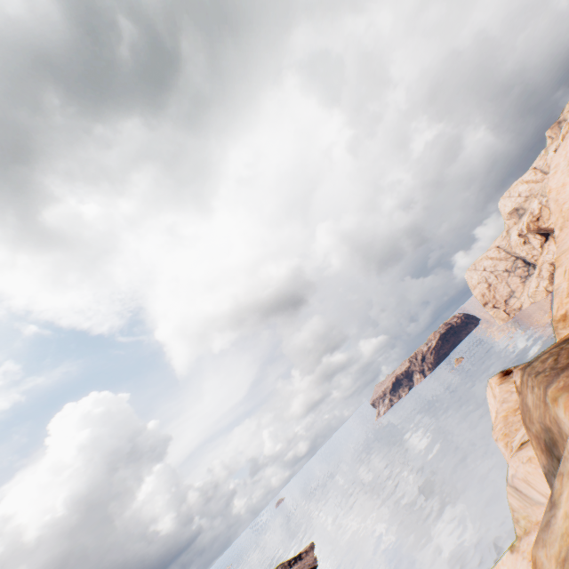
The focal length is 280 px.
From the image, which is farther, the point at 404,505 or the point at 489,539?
the point at 404,505

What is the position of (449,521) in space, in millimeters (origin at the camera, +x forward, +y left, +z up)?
(51594, -29908, -42968)

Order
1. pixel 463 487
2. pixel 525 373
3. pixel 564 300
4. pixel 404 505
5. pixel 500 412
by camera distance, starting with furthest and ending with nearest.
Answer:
pixel 404 505
pixel 463 487
pixel 500 412
pixel 564 300
pixel 525 373

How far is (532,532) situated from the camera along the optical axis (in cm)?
1079

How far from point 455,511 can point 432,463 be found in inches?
1022

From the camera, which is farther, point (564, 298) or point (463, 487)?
point (463, 487)

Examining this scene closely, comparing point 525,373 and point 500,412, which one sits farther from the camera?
point 500,412

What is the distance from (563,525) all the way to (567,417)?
2190 mm

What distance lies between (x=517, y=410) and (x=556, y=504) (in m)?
15.9

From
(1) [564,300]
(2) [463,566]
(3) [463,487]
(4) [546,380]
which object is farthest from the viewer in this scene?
(3) [463,487]

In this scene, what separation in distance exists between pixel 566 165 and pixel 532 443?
14.2 m

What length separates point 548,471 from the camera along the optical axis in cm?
736

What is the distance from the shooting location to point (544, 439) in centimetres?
733

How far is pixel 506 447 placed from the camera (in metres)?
16.8

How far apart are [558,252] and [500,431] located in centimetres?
1175

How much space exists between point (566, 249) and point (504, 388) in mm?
11979

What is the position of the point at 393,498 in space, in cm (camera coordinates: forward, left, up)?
(7881, -3017, -5923)

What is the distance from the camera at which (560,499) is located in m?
5.40

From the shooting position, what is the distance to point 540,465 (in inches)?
304

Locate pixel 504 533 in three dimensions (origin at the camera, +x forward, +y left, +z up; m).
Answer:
(39.75, -30.74, -34.84)

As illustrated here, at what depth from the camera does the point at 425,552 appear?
5022cm

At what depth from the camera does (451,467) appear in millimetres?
66625

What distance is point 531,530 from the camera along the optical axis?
429 inches
